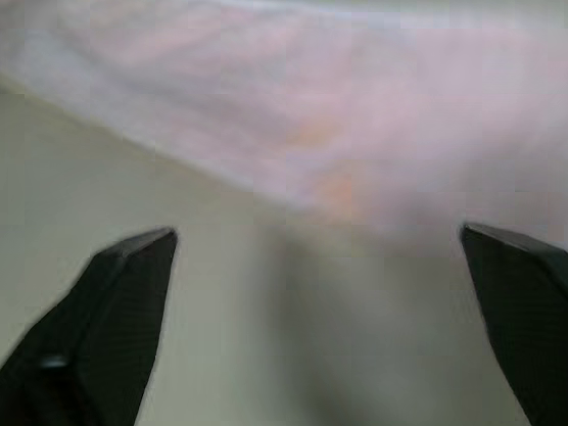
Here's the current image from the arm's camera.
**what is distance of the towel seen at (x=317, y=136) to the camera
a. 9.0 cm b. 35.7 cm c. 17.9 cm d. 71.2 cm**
c.

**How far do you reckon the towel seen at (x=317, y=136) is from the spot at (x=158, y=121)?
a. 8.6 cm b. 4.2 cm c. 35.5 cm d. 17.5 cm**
a.

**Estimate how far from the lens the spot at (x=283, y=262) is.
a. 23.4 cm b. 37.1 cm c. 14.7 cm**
c.

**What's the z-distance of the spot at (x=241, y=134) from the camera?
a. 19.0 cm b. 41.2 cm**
a.

